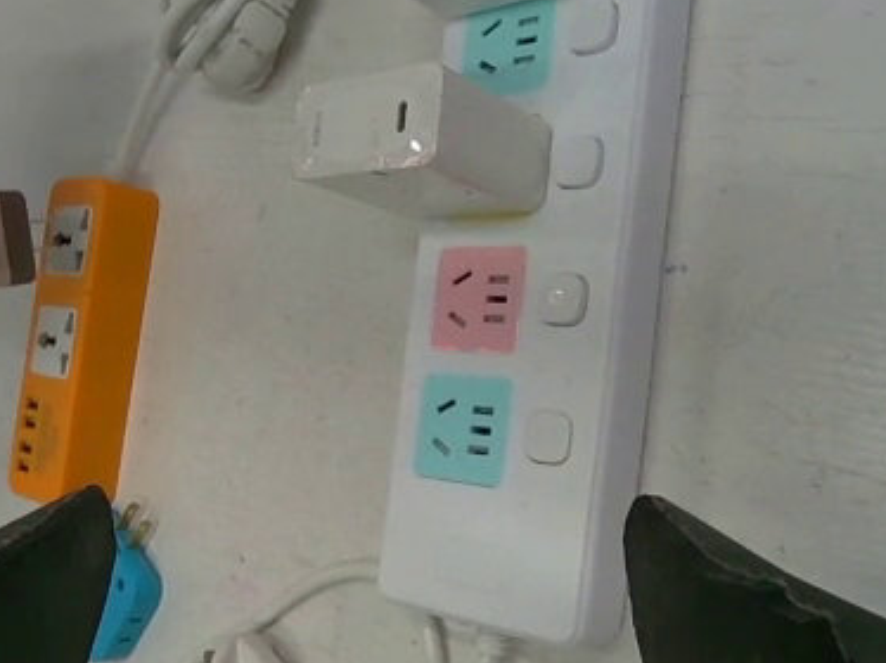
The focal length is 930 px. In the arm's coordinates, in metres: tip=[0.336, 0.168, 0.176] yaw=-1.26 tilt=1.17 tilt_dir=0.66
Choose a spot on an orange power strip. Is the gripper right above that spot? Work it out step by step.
Orange power strip: at (103, 221)
Going straight down, the gripper lands at: (722, 539)
Gap right in the image ≈ -0.274 m
Gap up in the image ≈ 0.149 m
Image right, in the arm's axes = (cos(yaw), sin(yaw)) = (cos(-1.26), sin(-1.26)) = (0.306, -0.952)
Image up, in the arm's axes = (-sin(yaw), cos(yaw)) = (0.952, 0.306)
Move = gap right × image right + gap up × image up = -0.274 × (0.306, -0.952) + 0.149 × (0.952, 0.306) = (0.058, 0.306) m
Target = tip + move = (0.336, 0.168) + (0.058, 0.306) = (0.394, 0.474) m
Length of the move = √(0.058² + 0.306²) = 0.311 m
Lined up (within 0.02 m)? 0.311 ≥ 0.02, so no
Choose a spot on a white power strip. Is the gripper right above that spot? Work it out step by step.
White power strip: at (534, 316)
Going straight down, the gripper lands at: (722, 539)
Gap right in the image ≈ -0.044 m
Gap up in the image ≈ 0.067 m
Image right, in the arm's axes = (cos(yaw), sin(yaw)) = (cos(-1.26), sin(-1.26)) = (0.306, -0.952)
Image up, in the arm's axes = (-sin(yaw), cos(yaw)) = (0.952, 0.306)
Move = gap right × image right + gap up × image up = -0.044 × (0.306, -0.952) + 0.067 × (0.952, 0.306) = (0.050, 0.062) m
Target = tip + move = (0.336, 0.168) + (0.050, 0.062) = (0.386, 0.230) m
Length of the move = √(0.050² + 0.062²) = 0.080 m
Lined up (within 0.02 m)? 0.080 ≥ 0.02, so no
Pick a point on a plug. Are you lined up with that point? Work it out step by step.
Plug: at (418, 143)
Going straight down, the gripper lands at: (722, 539)
Gap right in the image ≈ -0.044 m
Gap up in the image ≈ 0.101 m
Image right, in the arm's axes = (cos(yaw), sin(yaw)) = (cos(-1.26), sin(-1.26)) = (0.306, -0.952)
Image up, in the arm's axes = (-sin(yaw), cos(yaw)) = (0.952, 0.306)
Move = gap right × image right + gap up × image up = -0.044 × (0.306, -0.952) + 0.101 × (0.952, 0.306) = (0.083, 0.073) m
Target = tip + move = (0.336, 0.168) + (0.083, 0.073) = (0.419, 0.241) m
Length of the move = √(0.083² + 0.073²) = 0.111 m
Lined up (within 0.02 m)? 0.111 ≥ 0.02, so no
